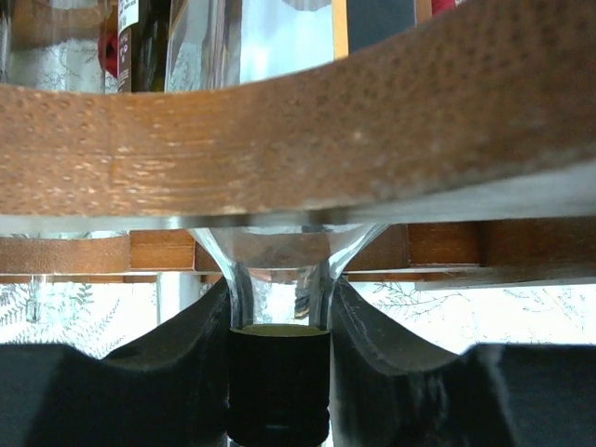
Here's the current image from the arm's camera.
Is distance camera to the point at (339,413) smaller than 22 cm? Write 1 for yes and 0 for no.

1

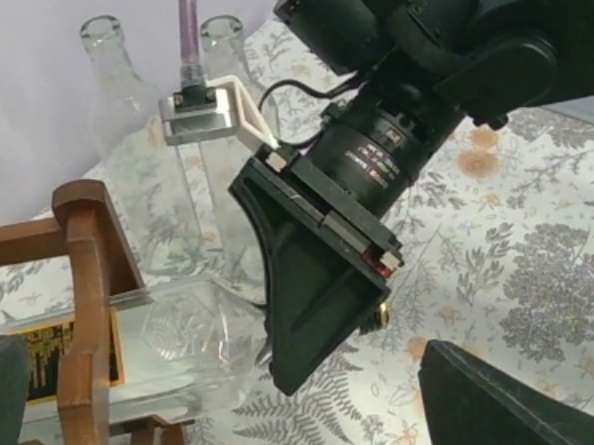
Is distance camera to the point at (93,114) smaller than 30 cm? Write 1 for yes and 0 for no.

0

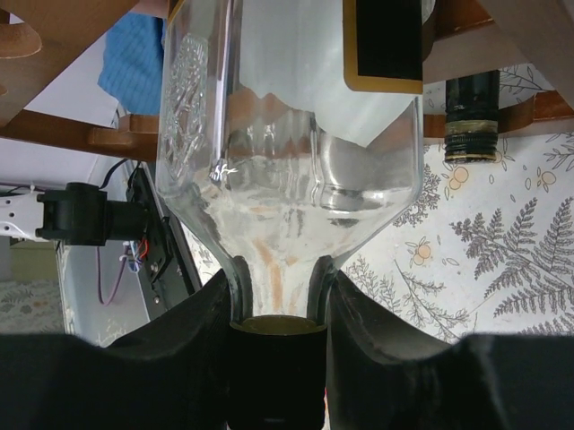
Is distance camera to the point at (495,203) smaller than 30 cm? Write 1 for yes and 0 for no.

1

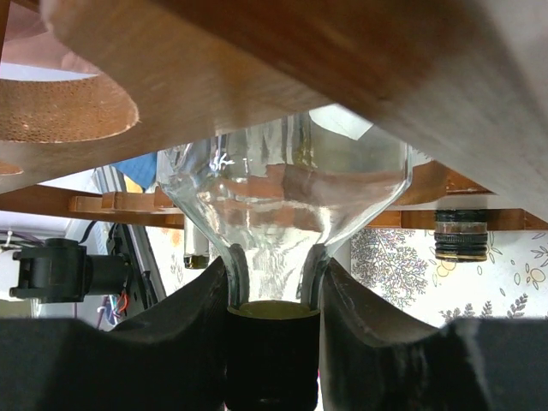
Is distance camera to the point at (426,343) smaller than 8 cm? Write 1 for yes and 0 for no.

1

